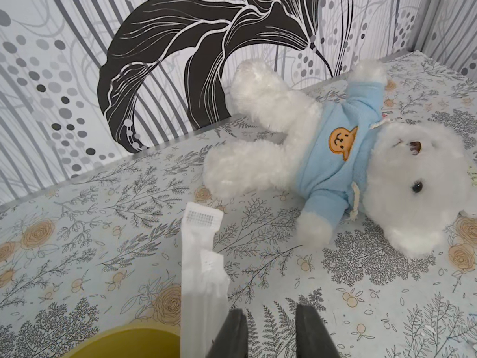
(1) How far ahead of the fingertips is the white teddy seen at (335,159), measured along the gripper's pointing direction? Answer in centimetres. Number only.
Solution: 22
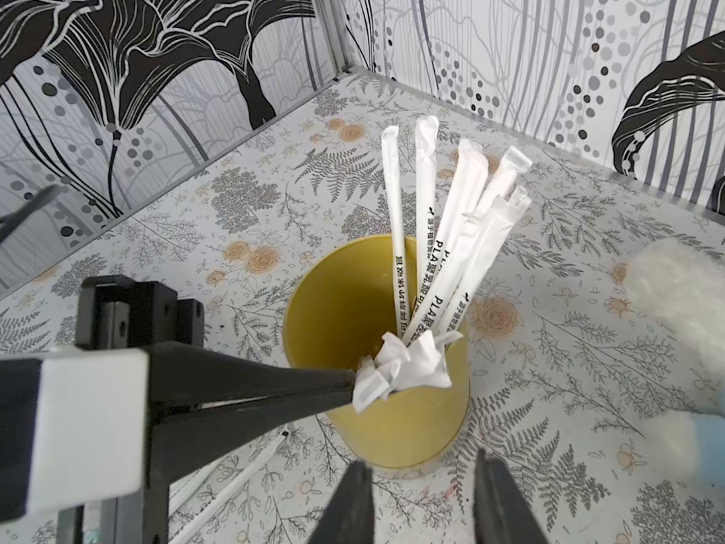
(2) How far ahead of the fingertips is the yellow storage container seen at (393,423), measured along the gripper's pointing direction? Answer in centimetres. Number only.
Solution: 13
